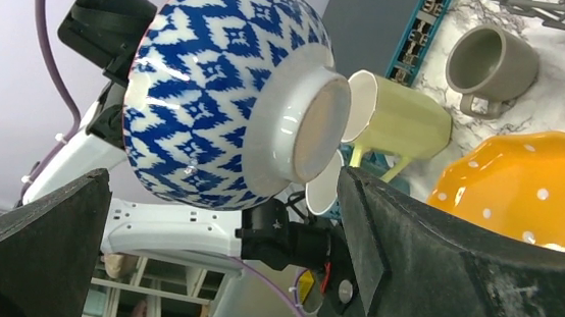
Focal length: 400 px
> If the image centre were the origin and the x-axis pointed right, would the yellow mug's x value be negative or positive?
positive
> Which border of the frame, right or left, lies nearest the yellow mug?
right
